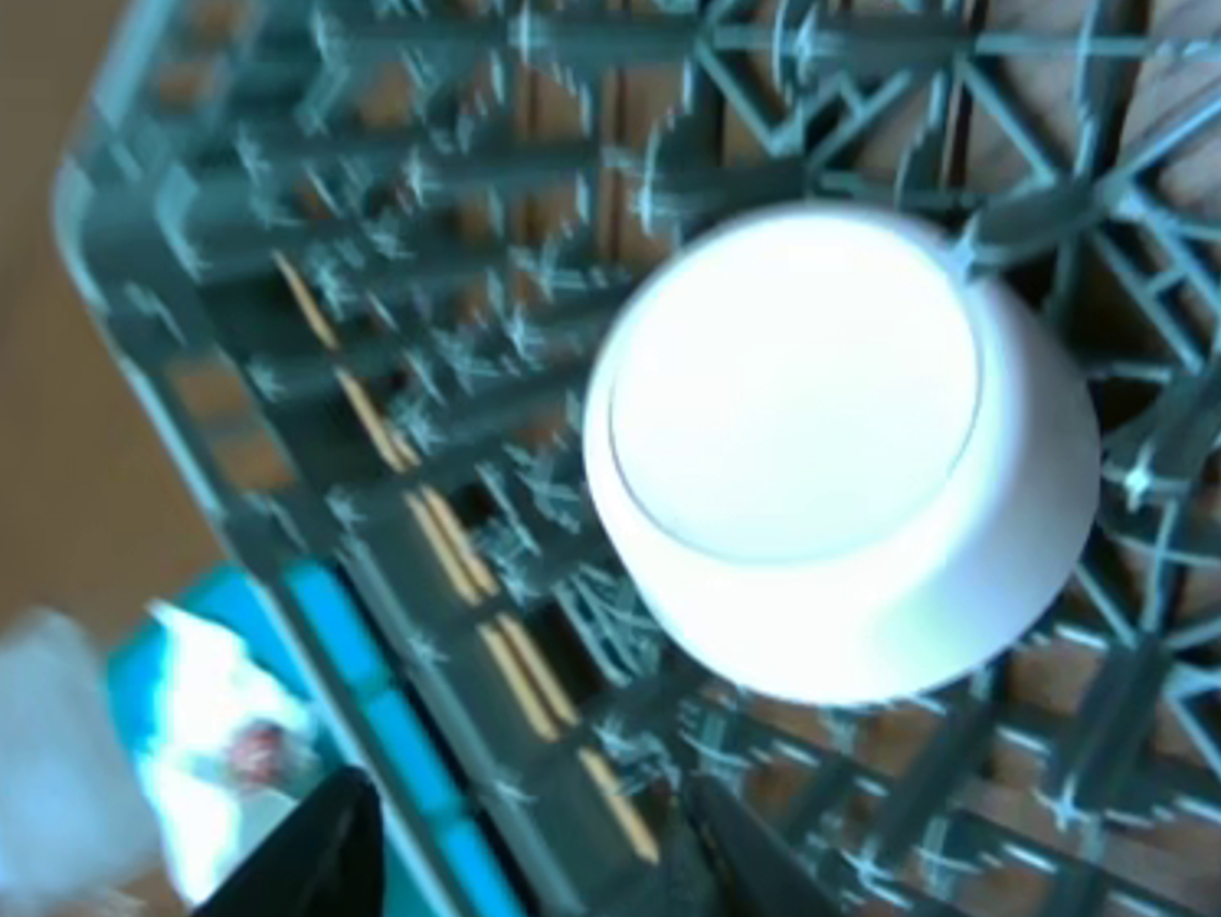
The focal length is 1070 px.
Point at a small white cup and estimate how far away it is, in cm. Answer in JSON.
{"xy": [842, 443], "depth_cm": 23.2}
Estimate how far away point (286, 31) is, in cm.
37.1
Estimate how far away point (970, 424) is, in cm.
22.2
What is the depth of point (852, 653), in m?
0.24
